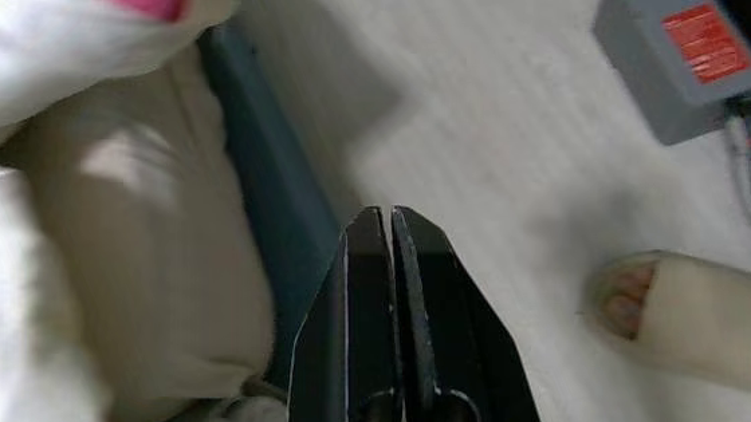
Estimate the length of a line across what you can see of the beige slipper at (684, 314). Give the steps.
True size ≈ 11.7 cm
Endpoints: (670, 370), (699, 259)
Size in the image = √((699 − 670)² + (370 − 259)²) = 115 px
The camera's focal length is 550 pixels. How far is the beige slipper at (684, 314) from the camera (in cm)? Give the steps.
Depth = focal length × true size / size in the image = 550 × 11.7 / 115 = 56.0 cm
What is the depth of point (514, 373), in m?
0.070
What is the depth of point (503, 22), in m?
0.764
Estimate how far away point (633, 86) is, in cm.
65.6
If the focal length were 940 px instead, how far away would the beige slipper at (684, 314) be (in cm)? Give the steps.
Depth = focal length × true size / size in the image = 940 × 11.7 / 115 = 95.6 cm
